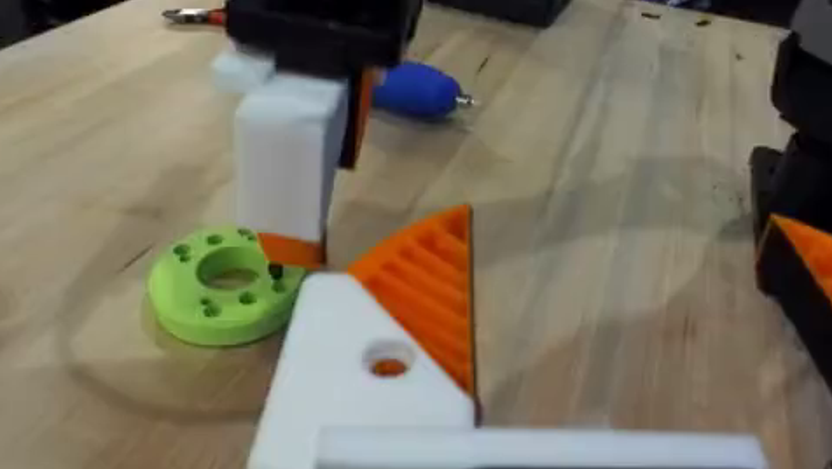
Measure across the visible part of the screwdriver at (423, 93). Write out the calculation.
Actual span ≈ 4.9 cm
Endpoints: (418, 120), (429, 65)
Span in pixels = √((429 − 418)² + (120 − 65)²) = 56 px
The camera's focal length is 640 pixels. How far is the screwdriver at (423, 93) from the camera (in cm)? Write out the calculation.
Distance from the camera = focal length × actual span / span in pixels = 640 × 4.9 / 56 = 56.0 cm
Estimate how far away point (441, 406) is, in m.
0.122
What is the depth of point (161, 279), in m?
0.361
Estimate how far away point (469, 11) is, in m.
0.814
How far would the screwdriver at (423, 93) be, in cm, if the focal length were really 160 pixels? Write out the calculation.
Distance from the camera = focal length × actual span / span in pixels = 160 × 4.9 / 56 = 14.0 cm
